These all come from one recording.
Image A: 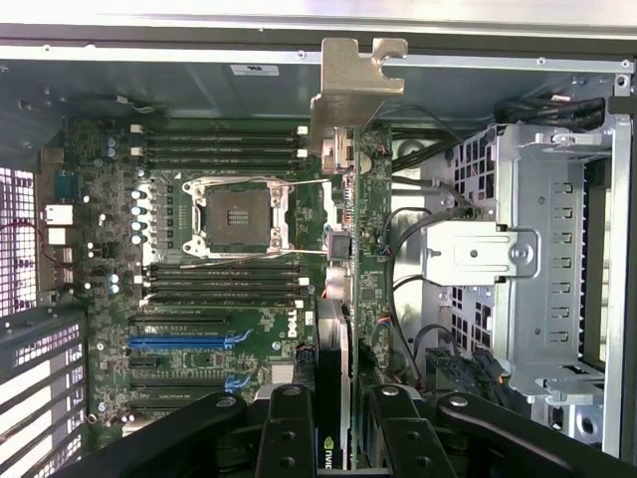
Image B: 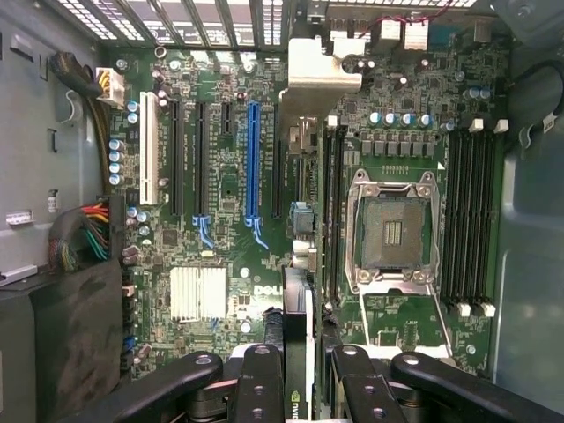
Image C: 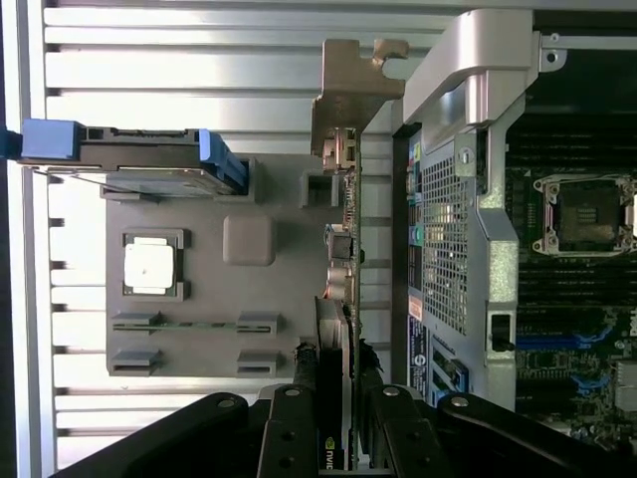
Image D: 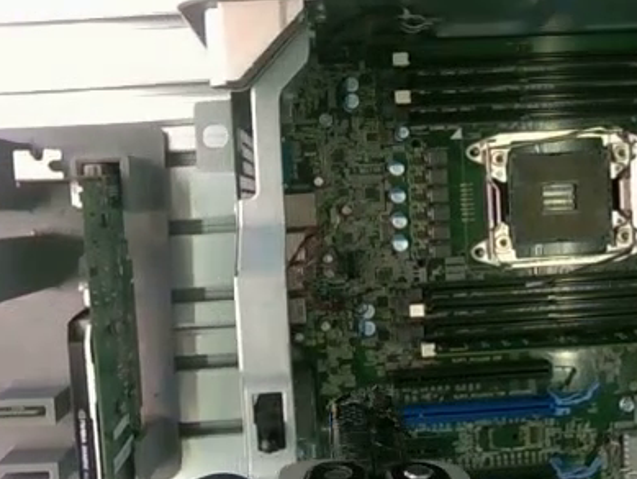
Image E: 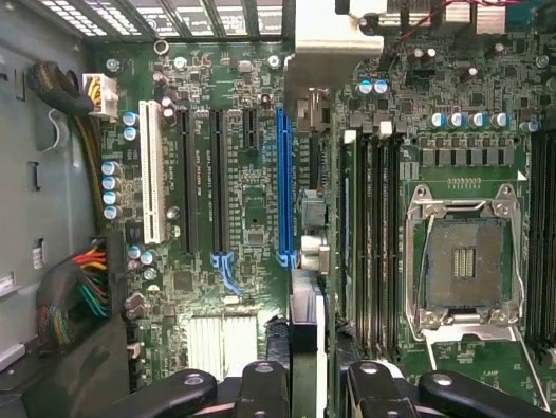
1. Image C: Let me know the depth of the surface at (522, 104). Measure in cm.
about 21.6cm
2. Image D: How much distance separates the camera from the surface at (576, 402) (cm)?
about 35.0cm
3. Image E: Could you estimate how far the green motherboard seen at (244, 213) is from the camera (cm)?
about 26.6cm
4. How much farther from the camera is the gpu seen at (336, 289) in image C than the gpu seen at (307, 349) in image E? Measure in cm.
3.5cm
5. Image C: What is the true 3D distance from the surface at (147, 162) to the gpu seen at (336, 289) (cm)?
about 12.5cm
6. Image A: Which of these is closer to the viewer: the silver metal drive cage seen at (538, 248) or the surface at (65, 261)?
the silver metal drive cage seen at (538, 248)
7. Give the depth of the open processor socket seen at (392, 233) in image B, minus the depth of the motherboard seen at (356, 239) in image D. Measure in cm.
-7.4cm
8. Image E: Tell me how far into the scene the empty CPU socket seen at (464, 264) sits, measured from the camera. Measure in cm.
about 26.8cm
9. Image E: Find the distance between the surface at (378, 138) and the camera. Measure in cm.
about 25.0cm
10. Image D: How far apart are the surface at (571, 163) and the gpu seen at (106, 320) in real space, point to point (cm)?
about 26.0cm
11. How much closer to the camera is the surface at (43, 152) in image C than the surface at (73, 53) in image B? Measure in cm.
3.5cm
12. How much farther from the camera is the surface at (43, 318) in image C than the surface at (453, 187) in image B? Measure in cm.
8.2cm
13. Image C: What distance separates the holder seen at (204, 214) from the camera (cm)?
about 35.6cm
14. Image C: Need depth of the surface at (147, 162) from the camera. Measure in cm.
about 20.8cm
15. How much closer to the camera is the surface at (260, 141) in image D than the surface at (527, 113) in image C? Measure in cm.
12.8cm
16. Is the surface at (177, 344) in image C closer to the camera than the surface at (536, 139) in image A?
no
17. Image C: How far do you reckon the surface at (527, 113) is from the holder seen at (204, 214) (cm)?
about 30.6cm
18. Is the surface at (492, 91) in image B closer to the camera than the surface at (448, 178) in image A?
yes
